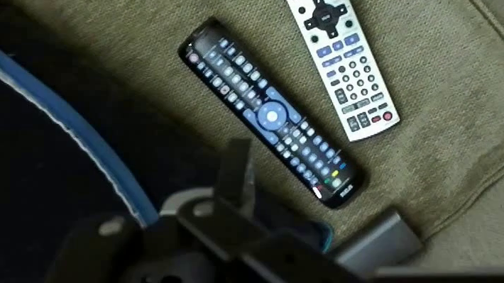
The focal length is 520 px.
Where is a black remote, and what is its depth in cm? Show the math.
Location: (216, 58)
Endpoints: (193, 33), (352, 197)
Size in pixels = √((352 − 193)² + (197 − 33)²) = 228 px
Physical size ≈ 20.5 cm
Distance from the camera = focal length × physical size / size in pixels = 520 × 20.5 / 228 = 46.8 cm
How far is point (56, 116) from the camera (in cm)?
36.4
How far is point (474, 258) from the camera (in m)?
0.443
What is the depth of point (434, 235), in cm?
50.7
